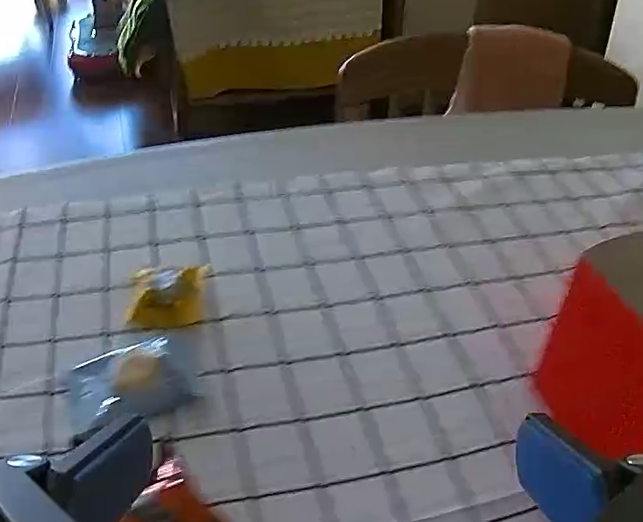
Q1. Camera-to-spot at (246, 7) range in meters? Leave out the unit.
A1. 1.844

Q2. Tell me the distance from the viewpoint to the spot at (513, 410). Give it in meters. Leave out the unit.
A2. 0.396

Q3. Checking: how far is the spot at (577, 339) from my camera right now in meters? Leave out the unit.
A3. 0.356

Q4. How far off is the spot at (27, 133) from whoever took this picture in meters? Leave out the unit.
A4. 2.280

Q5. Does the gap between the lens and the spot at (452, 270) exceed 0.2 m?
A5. Yes.

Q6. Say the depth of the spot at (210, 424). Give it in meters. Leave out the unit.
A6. 0.378

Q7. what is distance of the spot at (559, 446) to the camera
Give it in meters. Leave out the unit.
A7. 0.116

